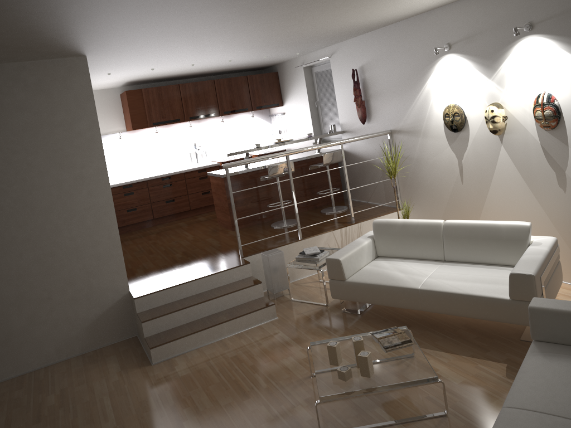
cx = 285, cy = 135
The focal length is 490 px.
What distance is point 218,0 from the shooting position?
3352 millimetres

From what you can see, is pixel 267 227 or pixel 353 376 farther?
pixel 267 227

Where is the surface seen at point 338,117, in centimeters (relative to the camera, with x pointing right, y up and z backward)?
(83, 29, -766)

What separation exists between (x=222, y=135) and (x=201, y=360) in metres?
5.33

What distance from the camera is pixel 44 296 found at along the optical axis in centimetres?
451

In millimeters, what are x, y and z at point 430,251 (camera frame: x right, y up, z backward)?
(1334, -1062, -4500)

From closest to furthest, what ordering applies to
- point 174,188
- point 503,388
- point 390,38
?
1. point 503,388
2. point 390,38
3. point 174,188

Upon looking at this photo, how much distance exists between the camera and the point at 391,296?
4113 millimetres

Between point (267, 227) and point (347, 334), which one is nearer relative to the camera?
point (347, 334)

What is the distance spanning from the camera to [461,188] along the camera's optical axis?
5423mm

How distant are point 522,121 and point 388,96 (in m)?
1.93

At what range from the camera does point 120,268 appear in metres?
4.81

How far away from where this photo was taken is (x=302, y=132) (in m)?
8.49

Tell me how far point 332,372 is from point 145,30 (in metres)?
2.91

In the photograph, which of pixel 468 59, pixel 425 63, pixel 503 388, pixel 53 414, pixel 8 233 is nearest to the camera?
pixel 503 388

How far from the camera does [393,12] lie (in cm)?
511

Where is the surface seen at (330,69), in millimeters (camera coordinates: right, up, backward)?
(709, 1039, -7620)

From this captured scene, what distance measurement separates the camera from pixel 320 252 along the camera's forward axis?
4977 mm

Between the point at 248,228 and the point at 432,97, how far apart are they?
298 cm

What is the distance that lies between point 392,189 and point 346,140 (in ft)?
3.52

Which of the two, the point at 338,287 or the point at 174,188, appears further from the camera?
the point at 174,188

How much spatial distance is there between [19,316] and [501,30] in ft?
17.0

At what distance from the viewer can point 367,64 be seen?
21.5ft
